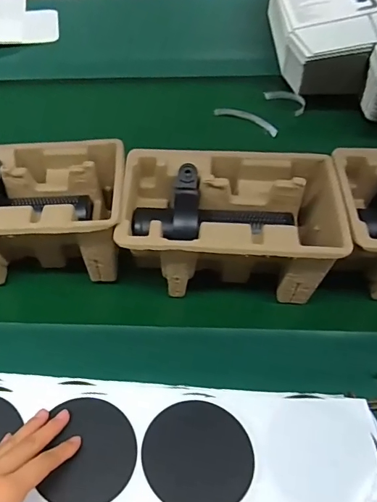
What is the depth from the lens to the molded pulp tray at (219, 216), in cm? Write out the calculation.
Opposite edges: (113, 236), (353, 244)
Actual size across the line of sight ≈ 27.4 cm
Size in pixels = sqrt((353 - 113)^2 + (244 - 236)^2) = 240 px
Focal length ≈ 430 px
Depth = focal length * actual size / size in pixels = 430 * 27.4 / 240 = 49.1 cm
